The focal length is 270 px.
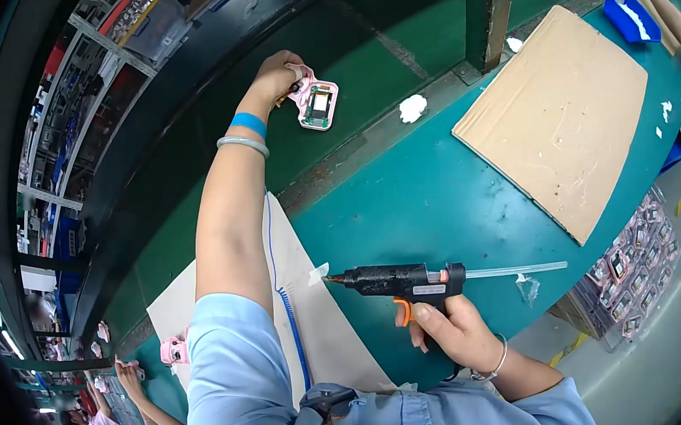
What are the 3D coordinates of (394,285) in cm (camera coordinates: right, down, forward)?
(4.7, 6.5, 22.6)

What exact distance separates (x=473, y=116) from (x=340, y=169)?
199mm

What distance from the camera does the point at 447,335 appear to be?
0.211 metres

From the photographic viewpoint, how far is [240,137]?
0.976ft

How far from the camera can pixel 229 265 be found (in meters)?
0.236

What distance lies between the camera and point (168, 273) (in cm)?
50.1

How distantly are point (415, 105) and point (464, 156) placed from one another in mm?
105

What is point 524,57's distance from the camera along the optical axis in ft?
0.917

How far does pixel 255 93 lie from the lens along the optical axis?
31.7 centimetres

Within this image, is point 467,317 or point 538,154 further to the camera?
point 538,154

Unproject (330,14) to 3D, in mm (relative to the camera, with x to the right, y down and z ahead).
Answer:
(-35, -424, 455)

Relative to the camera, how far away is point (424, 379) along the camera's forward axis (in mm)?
294

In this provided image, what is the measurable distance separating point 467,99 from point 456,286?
0.259 m

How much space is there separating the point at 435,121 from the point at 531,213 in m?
0.180

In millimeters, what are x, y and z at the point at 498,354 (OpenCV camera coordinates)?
(157, 155, 212)

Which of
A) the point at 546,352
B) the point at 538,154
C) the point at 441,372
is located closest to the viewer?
the point at 538,154

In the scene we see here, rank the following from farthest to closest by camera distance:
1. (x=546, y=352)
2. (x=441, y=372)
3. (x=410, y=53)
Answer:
(x=546, y=352), (x=410, y=53), (x=441, y=372)

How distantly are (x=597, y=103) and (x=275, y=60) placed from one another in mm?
511

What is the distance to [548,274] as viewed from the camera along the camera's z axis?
25.0cm

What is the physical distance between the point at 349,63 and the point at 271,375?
466mm

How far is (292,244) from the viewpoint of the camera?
0.382 m

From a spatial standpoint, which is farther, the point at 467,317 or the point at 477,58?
the point at 477,58

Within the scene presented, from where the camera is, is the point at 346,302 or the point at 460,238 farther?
the point at 346,302
